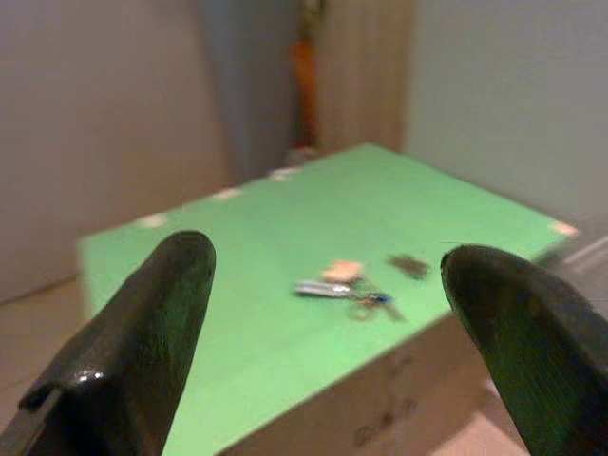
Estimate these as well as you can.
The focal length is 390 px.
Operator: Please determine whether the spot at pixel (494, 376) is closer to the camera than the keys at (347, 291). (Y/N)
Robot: Y
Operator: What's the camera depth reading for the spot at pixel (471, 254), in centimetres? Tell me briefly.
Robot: Estimated at 9.2 centimetres.
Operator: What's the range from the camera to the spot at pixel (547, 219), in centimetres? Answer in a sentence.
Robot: It's roughly 58.5 centimetres from the lens.
